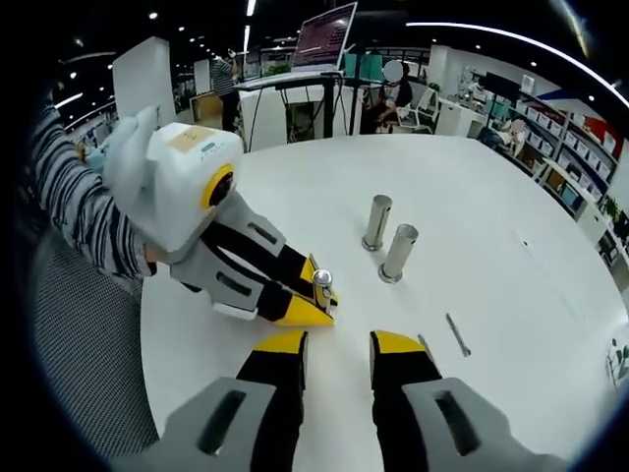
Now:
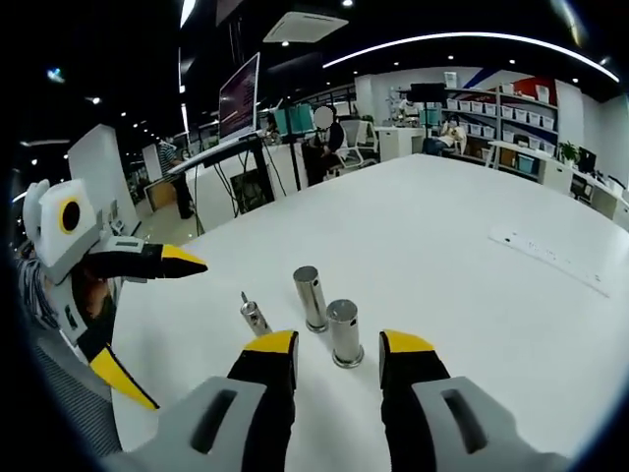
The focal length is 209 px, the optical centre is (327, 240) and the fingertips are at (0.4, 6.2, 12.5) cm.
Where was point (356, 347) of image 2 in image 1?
[400, 268]
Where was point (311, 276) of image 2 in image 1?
[387, 203]
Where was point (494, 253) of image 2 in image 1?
[511, 249]
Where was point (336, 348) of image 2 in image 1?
[386, 263]
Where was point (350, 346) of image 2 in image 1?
[398, 265]
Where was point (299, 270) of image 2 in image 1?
[377, 197]
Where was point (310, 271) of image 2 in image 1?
[386, 199]
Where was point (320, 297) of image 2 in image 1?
[385, 222]
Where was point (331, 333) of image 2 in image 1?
[388, 248]
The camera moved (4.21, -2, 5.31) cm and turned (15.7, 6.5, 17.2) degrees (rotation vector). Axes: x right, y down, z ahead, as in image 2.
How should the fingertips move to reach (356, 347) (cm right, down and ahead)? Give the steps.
Match in image 1: (400, 268)
Lens distortion: too large to triangulate
Depth ≈ 13.8 cm
Right of the camera ≈ 2.1 cm
Down from the camera ≈ 7.9 cm
Offset = (right, down, depth) − fingertips = (2.1, 7.9, 13.8) − (0.4, 6.2, 12.5) = (1.7, 1.7, 1.3) cm
Is that point where the fingertips would close? maybe
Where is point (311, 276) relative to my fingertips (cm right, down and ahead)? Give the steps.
Match in image 1: (387, 203)
Lens distortion: small
With the camera's turn undone = (387, 203) rotated by (-15.7, -6.5, -17.2) degrees = (357, 248)
Parallax in x = 357 − 311 = 46 px
Pixels from centre = 357 − 327 = 30 px
Depth = (focal length × move right − pixels from centre × move ahead) ÷ parallax = (209 × 4.21 − 30 × 5.31) ÷ 46 = (879.89 − 159.3) ÷ 46 = 720.59 ÷ 46 = 15.7 cm
Right of the camera = (x − centre x) × depth ÷ focal length = (311 − 327) × 15.7 ÷ 209 = -1.2 cm
Down from the camera = (y − centre y) × depth ÷ focal length = (276 − 240) × 15.7 ÷ 209 = 2.7 cm
Offset = (right, down, depth) − fingertips = (-1.2, 2.7, 15.7) − (0.4, 6.2, 12.5) = (-1.6, -3.5, 3.2) cm
Is that point where the fingertips would close? no
